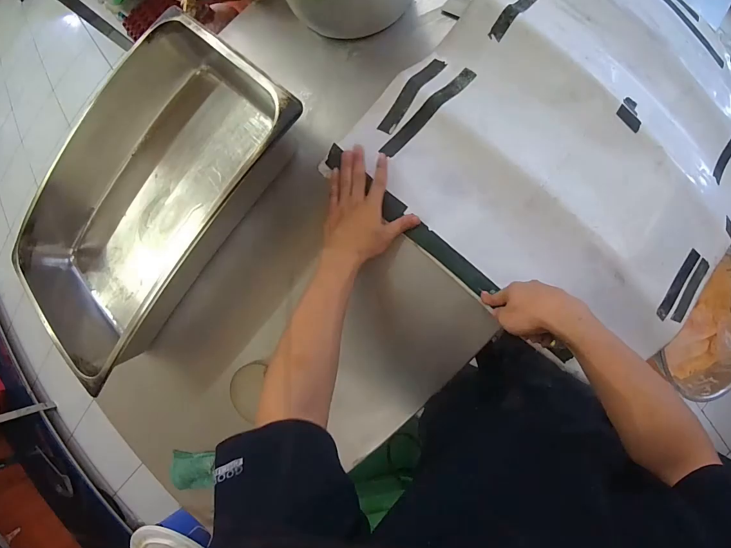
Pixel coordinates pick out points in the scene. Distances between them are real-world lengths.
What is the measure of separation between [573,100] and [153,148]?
0.700 m

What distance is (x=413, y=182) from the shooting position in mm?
562

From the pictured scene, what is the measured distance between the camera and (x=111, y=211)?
628 millimetres

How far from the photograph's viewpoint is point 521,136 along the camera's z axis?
0.508m

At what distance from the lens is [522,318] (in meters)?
0.419

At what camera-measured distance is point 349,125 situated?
0.579 metres

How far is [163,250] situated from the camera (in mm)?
614

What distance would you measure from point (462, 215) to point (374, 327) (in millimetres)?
206

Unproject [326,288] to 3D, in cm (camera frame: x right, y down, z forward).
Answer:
(-4.4, 1.7, 44.9)

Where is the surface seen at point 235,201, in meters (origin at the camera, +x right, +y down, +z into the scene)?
(-0.190, -0.102, 0.550)

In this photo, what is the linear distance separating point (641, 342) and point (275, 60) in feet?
2.450

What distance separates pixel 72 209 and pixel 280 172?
1.422 ft

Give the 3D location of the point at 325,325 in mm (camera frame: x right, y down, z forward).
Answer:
(-43, 55, 420)

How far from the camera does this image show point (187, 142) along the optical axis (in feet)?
1.999

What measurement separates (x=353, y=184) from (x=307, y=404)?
306mm

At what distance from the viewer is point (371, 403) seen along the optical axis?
588 millimetres

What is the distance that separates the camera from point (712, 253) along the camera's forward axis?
0.455 meters
